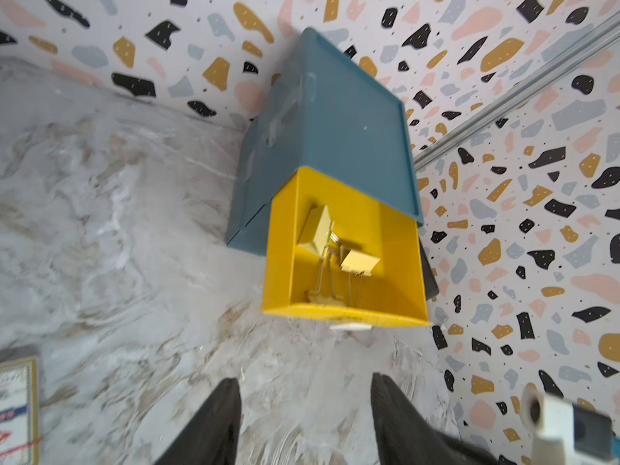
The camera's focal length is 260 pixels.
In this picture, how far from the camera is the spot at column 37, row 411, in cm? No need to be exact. I'd say 24 cm.
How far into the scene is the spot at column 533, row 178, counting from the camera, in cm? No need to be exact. The camera is 55 cm from the spot at column 533, row 178.
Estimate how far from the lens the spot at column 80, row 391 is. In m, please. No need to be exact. Depth: 0.26 m.
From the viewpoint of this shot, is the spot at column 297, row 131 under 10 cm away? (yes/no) no
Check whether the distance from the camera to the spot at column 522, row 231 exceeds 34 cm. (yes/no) yes
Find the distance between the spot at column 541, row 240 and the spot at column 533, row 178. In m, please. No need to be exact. Around 0.12 m, point to point.
